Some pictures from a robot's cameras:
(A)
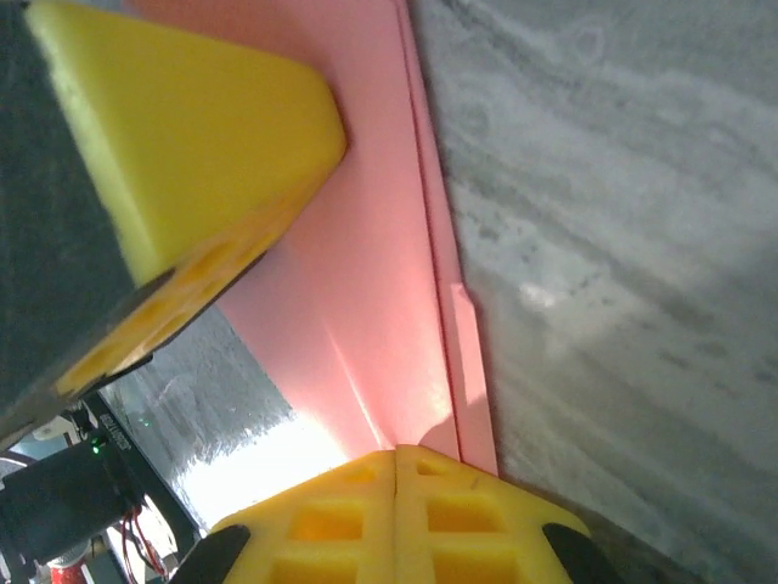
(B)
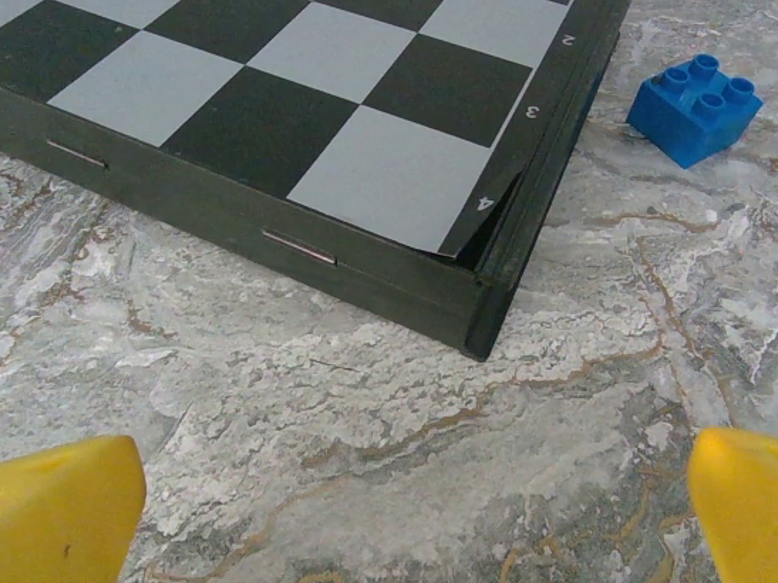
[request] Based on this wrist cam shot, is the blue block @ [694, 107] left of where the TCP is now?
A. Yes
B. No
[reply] B
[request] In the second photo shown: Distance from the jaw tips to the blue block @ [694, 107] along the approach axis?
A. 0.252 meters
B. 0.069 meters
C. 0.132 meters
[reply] C
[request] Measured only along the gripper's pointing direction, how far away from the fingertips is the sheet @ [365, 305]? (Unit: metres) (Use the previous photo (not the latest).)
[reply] 0.012 meters
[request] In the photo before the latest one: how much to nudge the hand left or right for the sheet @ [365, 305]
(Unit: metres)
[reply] Left 0.006 meters
